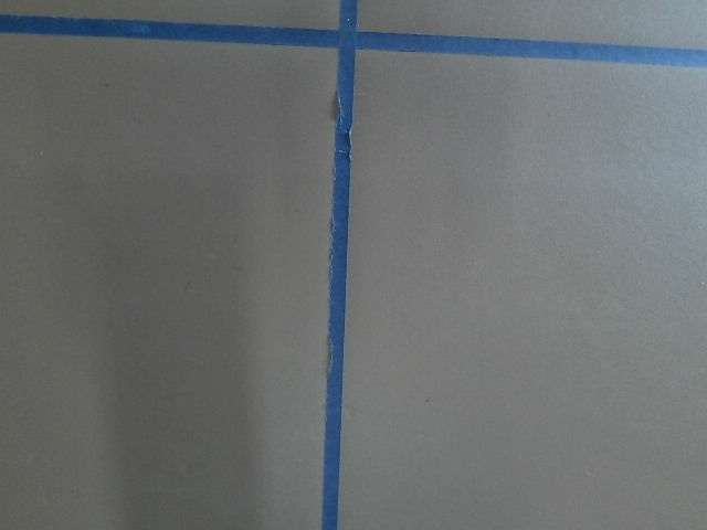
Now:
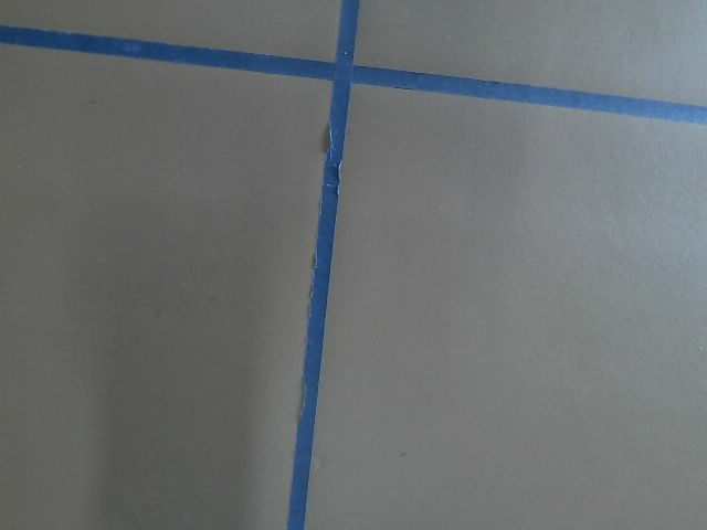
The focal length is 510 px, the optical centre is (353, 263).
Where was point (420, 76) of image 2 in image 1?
[422, 38]
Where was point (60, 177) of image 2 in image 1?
[82, 161]
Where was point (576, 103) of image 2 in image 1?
[575, 54]
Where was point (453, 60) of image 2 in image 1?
[454, 19]
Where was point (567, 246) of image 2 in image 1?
[572, 195]
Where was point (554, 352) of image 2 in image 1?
[563, 297]
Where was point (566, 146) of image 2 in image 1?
[567, 97]
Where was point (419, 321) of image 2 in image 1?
[435, 276]
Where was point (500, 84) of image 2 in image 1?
[501, 40]
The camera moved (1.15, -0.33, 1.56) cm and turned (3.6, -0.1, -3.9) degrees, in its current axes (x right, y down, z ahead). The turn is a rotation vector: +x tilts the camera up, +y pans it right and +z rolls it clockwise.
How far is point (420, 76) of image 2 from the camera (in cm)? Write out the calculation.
Same point in image 1: (422, 38)
Lens distortion: small
With the camera's turn undone = (422, 38) rotated by (-3.6, 0.1, 3.9) degrees = (435, 80)
Parallax in x = 435 - 420 = 15 px
Pixels from centre = 435 - 353 = 82 px
Depth = (focal length × move right - pixels from centre × move ahead) / parallax = (510 × 1.15 - 82 × 1.56) / 15 = (586.5 - 127.92) / 15 = 458.58 / 15 = 30.6 cm
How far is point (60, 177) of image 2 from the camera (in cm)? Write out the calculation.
Same point in image 1: (82, 161)
Lens distortion: small
With the camera's turn undone = (82, 161) rotated by (-3.6, 0.1, 3.9) degrees = (93, 176)
Parallax in x = 93 - 60 = 33 px
Pixels from centre = 93 - 353 = -260 px
Depth = (focal length × move right - pixels from centre × move ahead) / parallax = (510 × 1.15 - (-260) × 1.56) / 33 = (586.5 - (-405.6)) / 33 = 992.1 / 33 = 30.1 cm
